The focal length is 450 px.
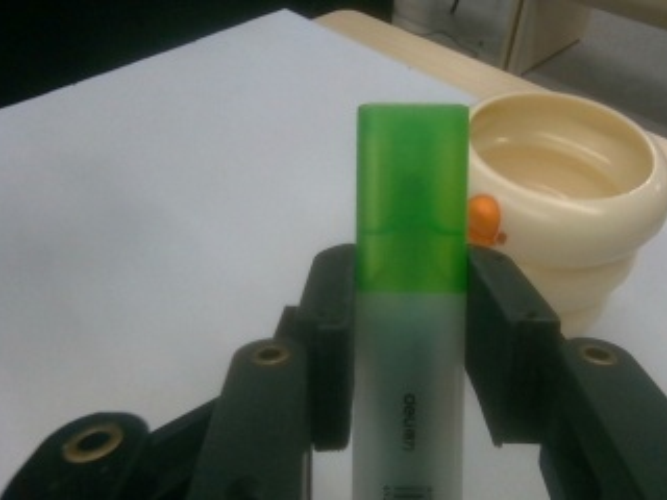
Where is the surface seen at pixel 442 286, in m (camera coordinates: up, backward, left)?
(-0.006, -0.077, -0.019)

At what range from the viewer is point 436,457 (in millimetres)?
80

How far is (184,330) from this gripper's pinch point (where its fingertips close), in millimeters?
175

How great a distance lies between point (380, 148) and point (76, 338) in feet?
0.775

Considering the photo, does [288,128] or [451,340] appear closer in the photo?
[451,340]

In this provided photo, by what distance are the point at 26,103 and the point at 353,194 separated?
12.27 inches

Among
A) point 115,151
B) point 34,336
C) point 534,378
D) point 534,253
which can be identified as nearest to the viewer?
point 534,378

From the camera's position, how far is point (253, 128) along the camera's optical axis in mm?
377

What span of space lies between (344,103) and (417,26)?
6.193 feet

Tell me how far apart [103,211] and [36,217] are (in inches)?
1.68

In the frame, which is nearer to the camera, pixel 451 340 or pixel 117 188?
pixel 451 340

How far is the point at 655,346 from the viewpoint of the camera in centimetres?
22.8

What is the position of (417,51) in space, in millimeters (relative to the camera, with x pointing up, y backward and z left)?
(224, -502, -95)

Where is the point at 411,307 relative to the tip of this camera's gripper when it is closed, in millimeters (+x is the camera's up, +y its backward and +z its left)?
(-3, 34, 4)

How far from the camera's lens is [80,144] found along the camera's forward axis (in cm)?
37.0

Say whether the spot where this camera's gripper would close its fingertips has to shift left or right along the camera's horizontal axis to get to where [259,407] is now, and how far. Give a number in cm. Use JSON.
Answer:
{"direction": "left", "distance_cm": 2.6}

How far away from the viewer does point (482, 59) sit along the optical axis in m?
1.798

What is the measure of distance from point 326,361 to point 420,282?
22 millimetres

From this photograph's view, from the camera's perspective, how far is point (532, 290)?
0.244 ft

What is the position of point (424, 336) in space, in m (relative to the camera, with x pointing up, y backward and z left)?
(-0.015, -0.078, -0.016)

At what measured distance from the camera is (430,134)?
76 millimetres

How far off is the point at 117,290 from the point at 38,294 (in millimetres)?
45

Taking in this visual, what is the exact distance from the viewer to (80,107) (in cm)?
40.7

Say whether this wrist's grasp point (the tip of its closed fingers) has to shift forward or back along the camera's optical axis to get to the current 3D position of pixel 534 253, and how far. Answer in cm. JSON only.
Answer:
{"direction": "forward", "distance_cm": 6.0}

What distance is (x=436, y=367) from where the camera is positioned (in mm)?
79

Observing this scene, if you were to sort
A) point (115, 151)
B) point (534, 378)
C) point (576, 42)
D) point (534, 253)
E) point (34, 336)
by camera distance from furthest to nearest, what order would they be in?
point (576, 42), point (115, 151), point (34, 336), point (534, 253), point (534, 378)

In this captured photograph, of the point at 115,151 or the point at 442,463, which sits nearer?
the point at 442,463
